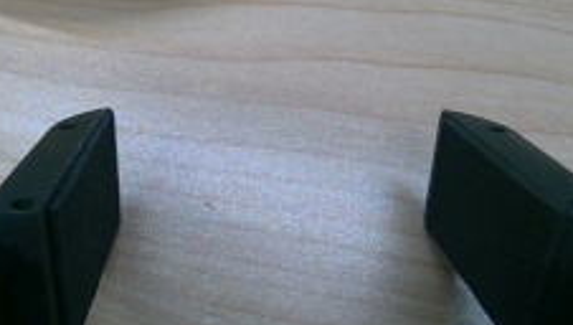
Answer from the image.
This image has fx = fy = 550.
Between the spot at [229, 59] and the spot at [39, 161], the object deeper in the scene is the spot at [229, 59].
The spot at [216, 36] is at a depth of 12.8 cm.
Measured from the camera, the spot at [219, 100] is 12.1 cm away.
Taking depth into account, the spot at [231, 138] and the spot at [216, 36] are 2.7 cm apart.
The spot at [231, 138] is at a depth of 11.8 cm.
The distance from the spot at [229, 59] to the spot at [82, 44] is 3.5 cm.
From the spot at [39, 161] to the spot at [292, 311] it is 5.4 cm.
